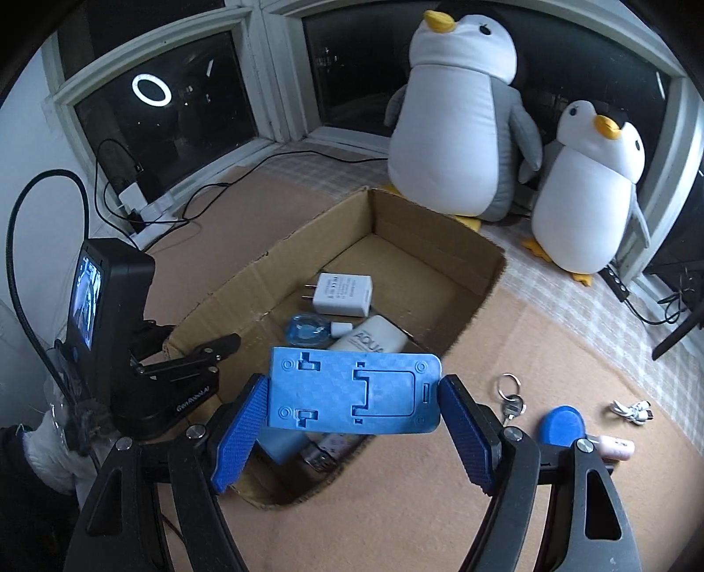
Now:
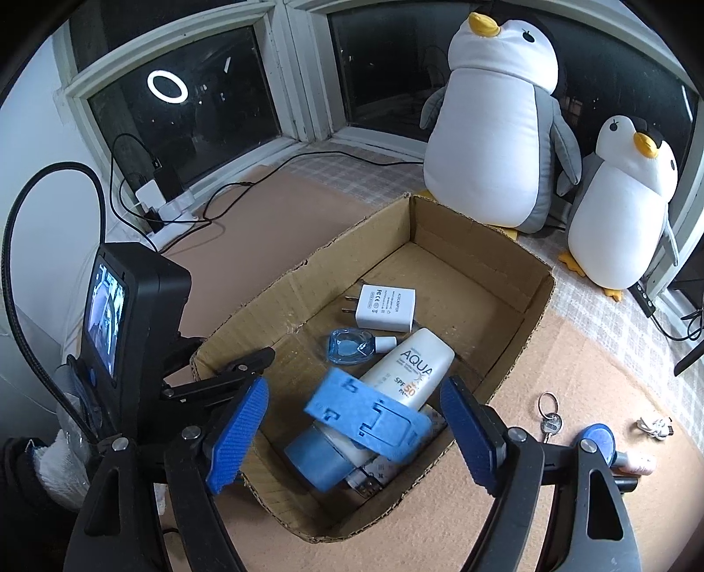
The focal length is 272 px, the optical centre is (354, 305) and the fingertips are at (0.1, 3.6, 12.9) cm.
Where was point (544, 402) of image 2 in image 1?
[504, 383]
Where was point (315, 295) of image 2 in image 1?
[278, 284]
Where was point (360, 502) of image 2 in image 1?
[316, 477]
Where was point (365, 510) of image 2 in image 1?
[321, 485]
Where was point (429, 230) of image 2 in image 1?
[388, 220]
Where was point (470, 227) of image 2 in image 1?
[425, 216]
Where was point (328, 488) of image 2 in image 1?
[284, 461]
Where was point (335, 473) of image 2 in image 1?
[291, 448]
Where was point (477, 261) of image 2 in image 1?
[434, 248]
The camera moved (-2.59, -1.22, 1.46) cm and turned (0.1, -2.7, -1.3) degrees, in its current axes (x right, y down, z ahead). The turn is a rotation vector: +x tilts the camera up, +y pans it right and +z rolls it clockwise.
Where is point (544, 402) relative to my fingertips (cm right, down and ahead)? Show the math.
Same point in image 1: (504, 383)
Lens distortion: too large to triangulate
Depth by eye: about 18.2 cm
Right of the camera: about 16.5 cm
Down from the camera: about 8.4 cm
Offset = (right, down, depth) - fingertips = (16.5, 8.4, 18.2) - (0.1, 3.6, 12.9) = (16.4, 4.8, 5.3) cm
Would the fingertips close on that exact spot? no
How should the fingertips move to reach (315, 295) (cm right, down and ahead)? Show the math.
Same point in image 1: (278, 284)
Lens distortion: too large to triangulate
Depth by eye: about 24.7 cm
Right of the camera = (x - centre x) * depth / focal length = (315 - 354) * 24.7 / 272 = -3.5 cm
Down from the camera = (y - centre y) * depth / focal length = (295 - 305) * 24.7 / 272 = -0.9 cm
Offset = (right, down, depth) - fingertips = (-3.5, -0.9, 24.7) - (0.1, 3.6, 12.9) = (-3.6, -4.5, 11.8) cm
Would the fingertips close on that exact spot? no
